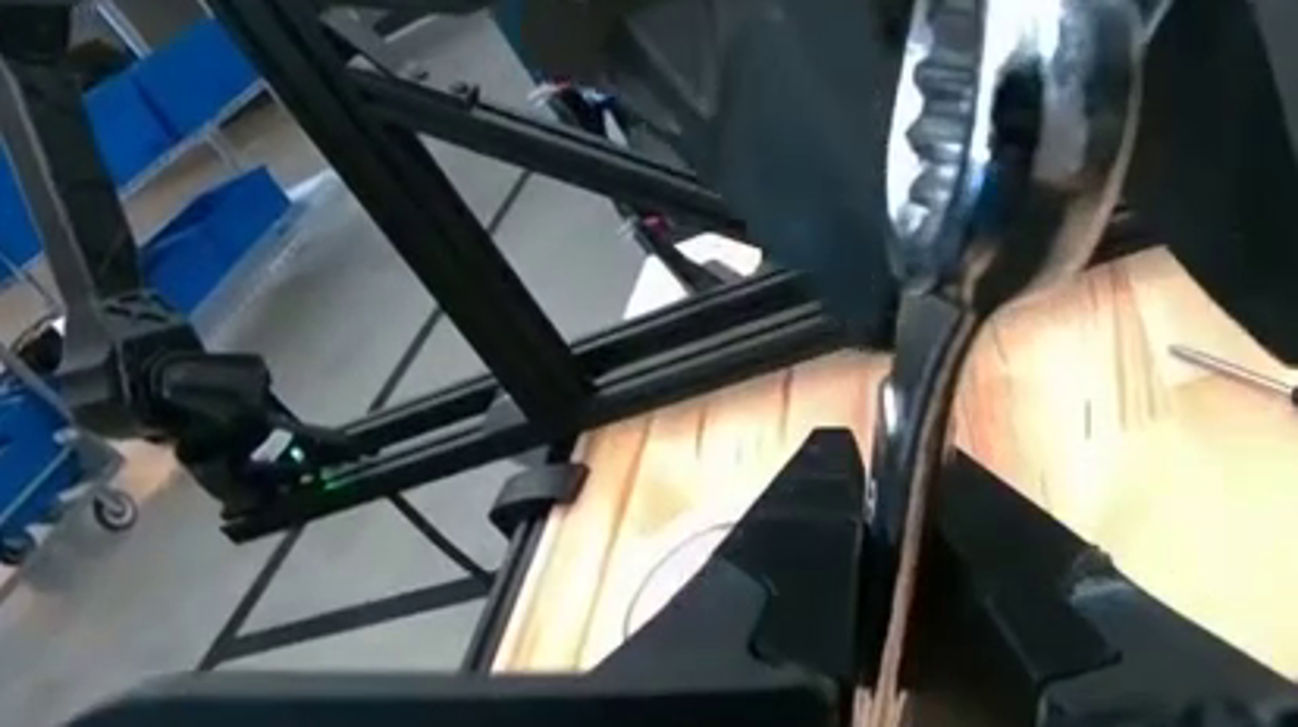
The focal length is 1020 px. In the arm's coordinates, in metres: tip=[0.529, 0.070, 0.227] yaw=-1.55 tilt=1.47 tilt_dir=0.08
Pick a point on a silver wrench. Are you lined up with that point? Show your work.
Silver wrench: pixel (998, 45)
Where the gripper would land if lowered vertically: (873, 459)
Error right in the picture ≈ 0.028 m
Error up in the picture ≈ -0.017 m, ignoring height (the point only appears above the landing spot because of the viewpoint)
Picture right, in the arm's axes = (cos(yaw), sin(yaw)) = (cos(-1.55), sin(-1.55)) = (0.021, -1.000)
Picture up, in the arm's axes = (-sin(yaw), cos(yaw)) = (1.000, 0.021)
Move = error right × picture right + error up × picture up = 0.028 × (0.021, -1.000) + (-0.017) × (1.000, 0.021) = (-0.016, -0.028) m
Goal = tip + move = (0.529, 0.070) + (-0.016, -0.028) = (0.513, 0.042) m
Length of the move = √((-0.016)² + (-0.028)²) = 0.032 m
Lined up (within 0.02 m)? 0.032 ≥ 0.02, so no
